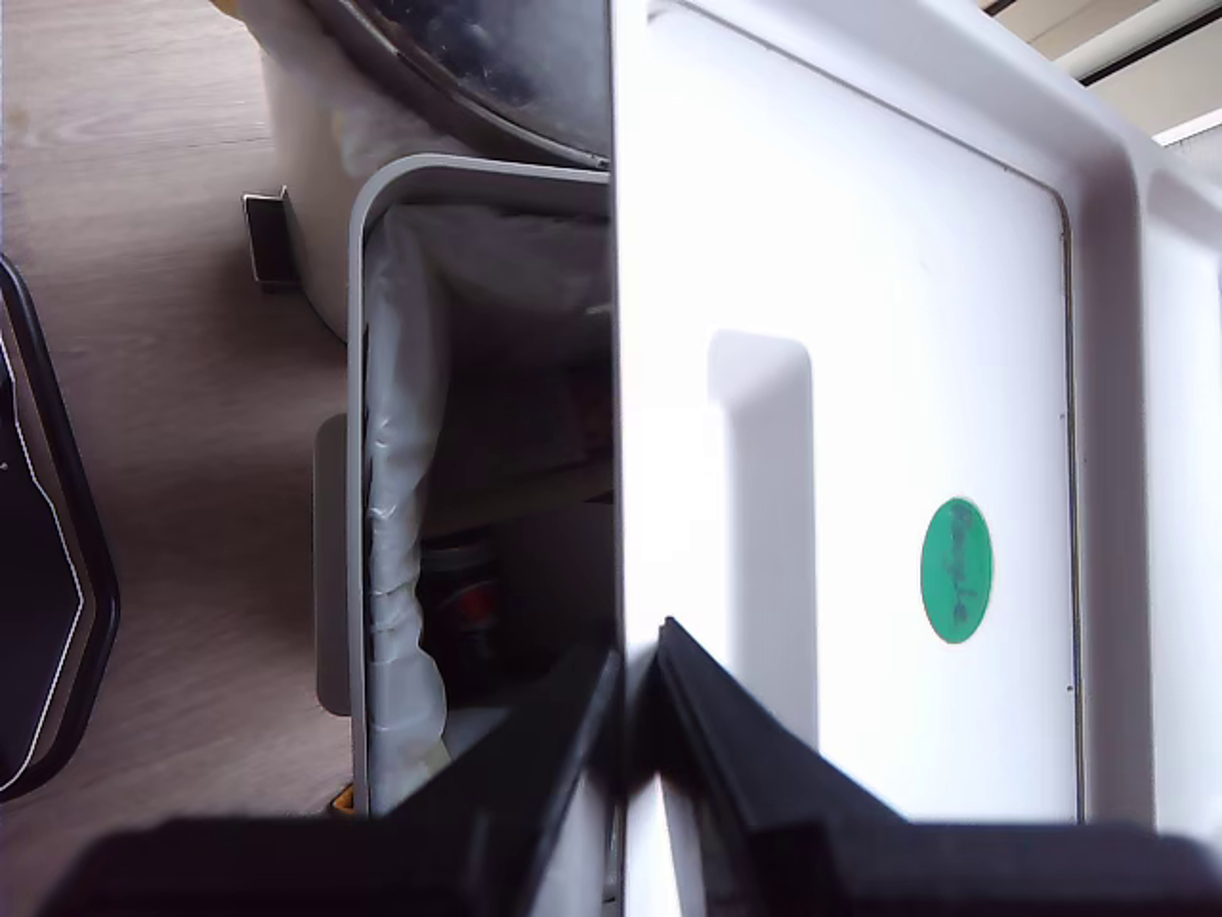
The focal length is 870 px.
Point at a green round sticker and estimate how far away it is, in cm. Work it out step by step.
Pixel: (955, 566)
Endpoints: (956, 497), (956, 642)
Size in the image = 642 - 497 = 145 px
Real size ≈ 3.5 cm
Distance from the camera = focal length * real size / size in the image = 870 * 3.5 / 145 = 21.0 cm
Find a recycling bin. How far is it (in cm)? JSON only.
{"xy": [365, 383], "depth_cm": 26.7}
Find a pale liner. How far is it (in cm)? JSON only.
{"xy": [392, 554], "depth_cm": 26.4}
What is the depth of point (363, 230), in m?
0.261
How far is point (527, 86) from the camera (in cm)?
30.0
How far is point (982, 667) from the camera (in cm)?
21.7
